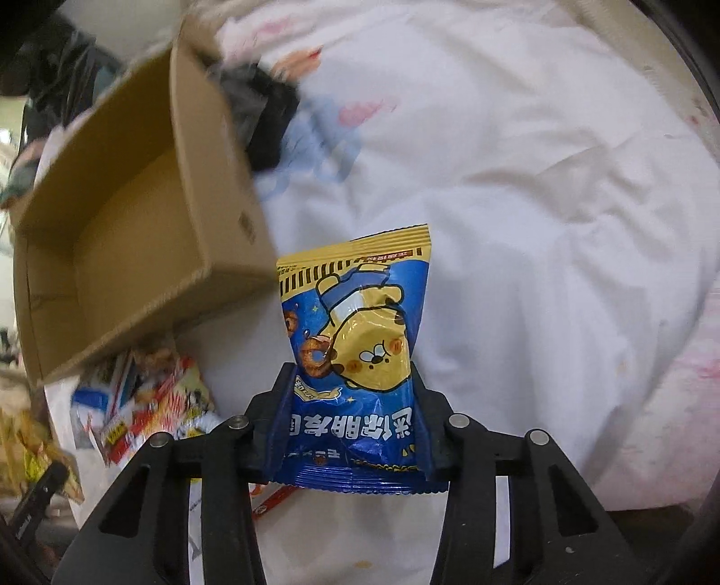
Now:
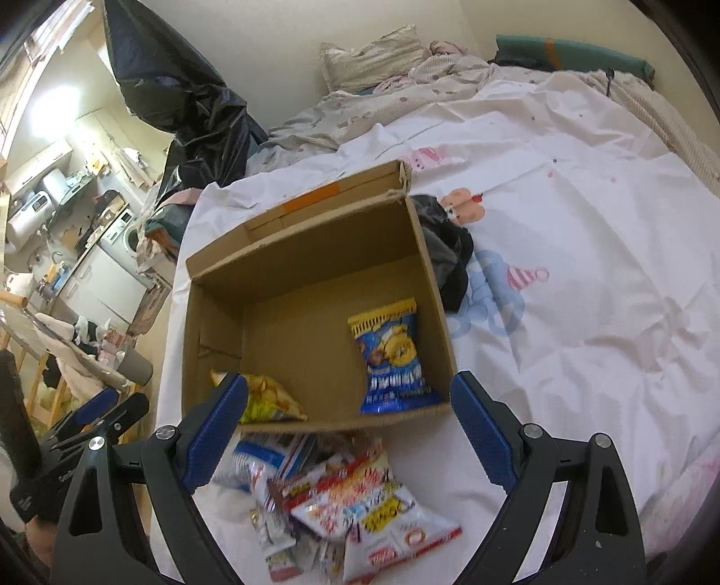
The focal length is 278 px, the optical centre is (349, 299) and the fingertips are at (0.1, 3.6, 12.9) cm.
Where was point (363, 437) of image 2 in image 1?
[169, 351]
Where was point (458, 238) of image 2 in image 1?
[267, 87]
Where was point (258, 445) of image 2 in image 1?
[87, 389]
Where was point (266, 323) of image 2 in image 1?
[88, 247]
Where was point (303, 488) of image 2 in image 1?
[120, 432]
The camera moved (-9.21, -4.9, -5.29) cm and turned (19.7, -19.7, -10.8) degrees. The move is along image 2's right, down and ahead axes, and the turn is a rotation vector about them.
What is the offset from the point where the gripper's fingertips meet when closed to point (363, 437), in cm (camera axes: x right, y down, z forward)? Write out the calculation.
In image 1: (169, 351)
Lens distortion: too large to triangulate
Depth: about 23.5 cm
Right of the camera: about 1.3 cm
Down from the camera: about 12.8 cm
Offset = (right, down, depth) - fingertips = (1.3, 12.8, 23.5) - (0.1, 3.6, 12.9) = (1.2, 9.2, 10.6) cm
Between the fingers? no
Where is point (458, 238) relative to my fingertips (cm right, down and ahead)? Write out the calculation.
In image 1: (267, 87)
Lens distortion: too large to triangulate
Depth: about 32.4 cm
Right of the camera: about 13.7 cm
Down from the camera: about -7.7 cm
Offset = (right, down, depth) - fingertips = (13.7, -7.7, 32.4) - (0.1, 3.6, 12.9) = (13.6, -11.3, 19.5) cm
Between the fingers? no
